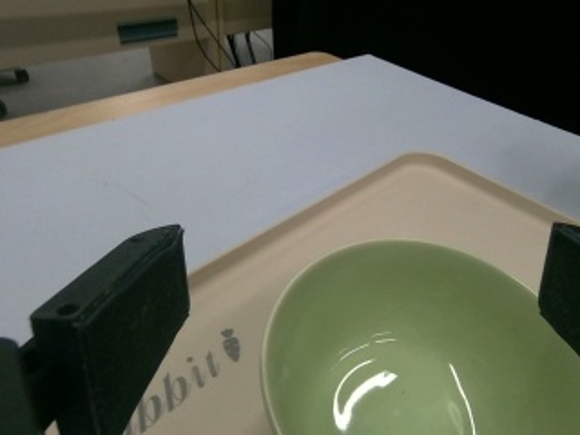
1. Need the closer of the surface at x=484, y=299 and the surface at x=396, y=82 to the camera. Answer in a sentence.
The nearer one is the surface at x=484, y=299.
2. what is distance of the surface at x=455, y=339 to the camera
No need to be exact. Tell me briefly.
About 19 centimeters from the camera.
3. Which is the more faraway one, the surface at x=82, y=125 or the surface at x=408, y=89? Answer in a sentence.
The surface at x=408, y=89 is deeper.
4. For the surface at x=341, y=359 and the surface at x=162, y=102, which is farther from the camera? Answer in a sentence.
The surface at x=162, y=102 is deeper.
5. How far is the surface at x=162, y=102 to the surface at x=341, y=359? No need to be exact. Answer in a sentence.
My estimate is 38 centimeters.
